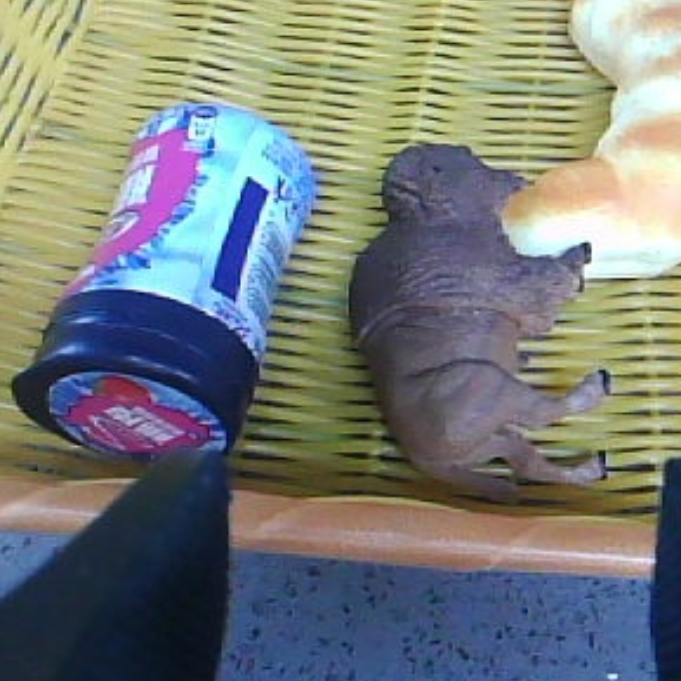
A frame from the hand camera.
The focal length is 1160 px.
(1) To approach the brown animal figurine from the side away from the small labelled bottle at column 151, row 352, do I come in from the right or left, in the camera view?
Solution: Right
(2) If the picture were rotated 270 degrees clockwise, would the brown animal figurine appear above or below the small labelled bottle at column 151, row 352?
Solution: Above
